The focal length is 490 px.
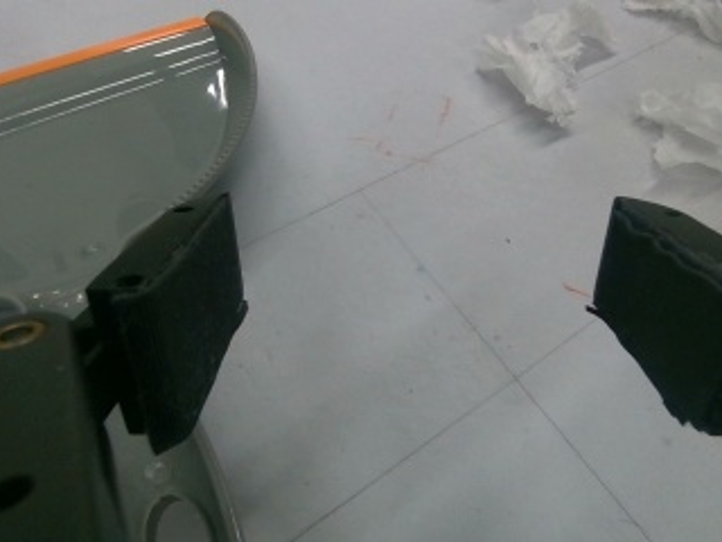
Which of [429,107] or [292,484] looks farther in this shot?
[429,107]

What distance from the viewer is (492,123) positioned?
0.215 metres

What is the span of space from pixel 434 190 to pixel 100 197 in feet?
0.425

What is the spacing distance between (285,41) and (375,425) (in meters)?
0.194

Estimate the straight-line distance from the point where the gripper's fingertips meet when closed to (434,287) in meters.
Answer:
0.067

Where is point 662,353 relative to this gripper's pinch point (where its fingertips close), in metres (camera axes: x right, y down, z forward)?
(0.042, 0.019, -0.025)

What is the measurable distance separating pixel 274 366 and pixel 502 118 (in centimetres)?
14.7

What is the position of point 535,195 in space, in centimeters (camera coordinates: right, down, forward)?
(7.1, -3.0, 19.3)

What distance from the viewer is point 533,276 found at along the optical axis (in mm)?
173

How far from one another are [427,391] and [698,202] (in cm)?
13.8

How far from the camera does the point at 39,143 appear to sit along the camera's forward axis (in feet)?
0.685

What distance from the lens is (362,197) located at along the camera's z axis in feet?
0.636

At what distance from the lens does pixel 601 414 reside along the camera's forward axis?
0.147m

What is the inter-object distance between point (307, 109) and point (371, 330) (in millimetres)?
112

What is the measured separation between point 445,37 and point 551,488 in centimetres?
21.4

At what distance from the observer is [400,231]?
0.607 ft

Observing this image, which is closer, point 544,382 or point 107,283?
point 107,283

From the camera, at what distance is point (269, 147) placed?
20.9 cm

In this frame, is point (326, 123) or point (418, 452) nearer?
point (418, 452)

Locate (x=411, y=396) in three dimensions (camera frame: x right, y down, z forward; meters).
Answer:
(0.016, 0.039, 0.152)

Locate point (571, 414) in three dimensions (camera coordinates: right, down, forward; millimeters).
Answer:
(65, 44, 147)

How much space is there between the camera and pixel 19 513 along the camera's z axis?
4.9 cm

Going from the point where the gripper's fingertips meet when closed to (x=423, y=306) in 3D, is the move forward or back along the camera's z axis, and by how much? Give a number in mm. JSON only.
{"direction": "forward", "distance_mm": 61}

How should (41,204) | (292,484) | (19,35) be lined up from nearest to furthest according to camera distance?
(292,484) → (41,204) → (19,35)

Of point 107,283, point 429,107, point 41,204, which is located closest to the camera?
point 107,283

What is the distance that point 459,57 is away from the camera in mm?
239

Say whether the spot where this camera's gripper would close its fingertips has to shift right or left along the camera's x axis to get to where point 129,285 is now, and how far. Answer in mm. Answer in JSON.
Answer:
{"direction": "left", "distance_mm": 46}
